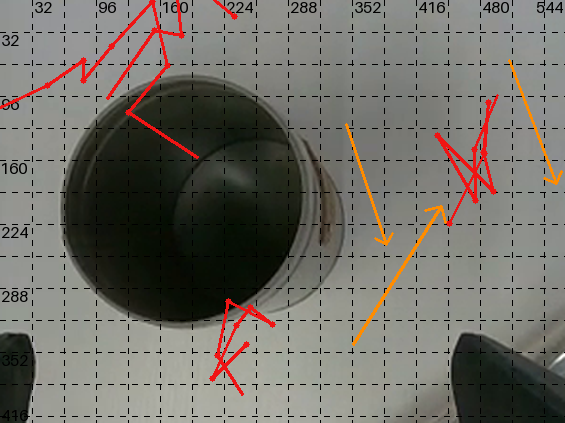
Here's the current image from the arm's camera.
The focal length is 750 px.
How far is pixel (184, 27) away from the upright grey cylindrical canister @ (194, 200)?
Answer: 4.3 inches.
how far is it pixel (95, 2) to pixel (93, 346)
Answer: 8.8 inches.
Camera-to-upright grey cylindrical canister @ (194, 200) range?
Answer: 18.1 inches.
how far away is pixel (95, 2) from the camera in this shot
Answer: 19.1 inches.
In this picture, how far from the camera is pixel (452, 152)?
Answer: 17.2 inches.
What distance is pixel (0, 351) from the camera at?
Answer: 5.1 inches.
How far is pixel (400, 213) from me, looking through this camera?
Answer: 17.3 inches.
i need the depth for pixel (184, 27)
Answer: 18.6 inches.
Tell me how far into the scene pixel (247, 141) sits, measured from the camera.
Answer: 17.9 inches.
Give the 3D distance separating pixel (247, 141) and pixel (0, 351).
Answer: 13.2 inches.
